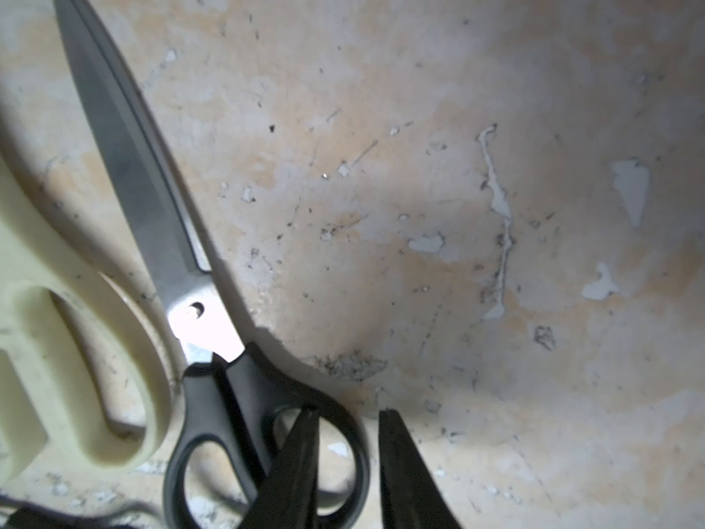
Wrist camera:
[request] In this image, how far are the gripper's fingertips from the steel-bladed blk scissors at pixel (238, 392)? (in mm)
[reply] about 36 millimeters
